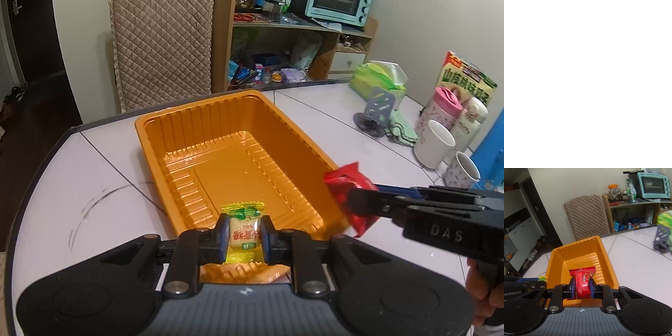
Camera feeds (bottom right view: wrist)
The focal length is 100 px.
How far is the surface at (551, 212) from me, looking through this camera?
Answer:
around 1198 mm
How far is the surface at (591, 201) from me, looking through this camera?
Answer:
around 926 mm
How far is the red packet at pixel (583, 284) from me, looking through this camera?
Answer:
around 127 mm
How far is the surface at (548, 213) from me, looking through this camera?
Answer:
around 1206 mm
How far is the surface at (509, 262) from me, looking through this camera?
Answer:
around 1549 mm
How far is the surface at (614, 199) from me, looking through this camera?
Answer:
around 936 mm
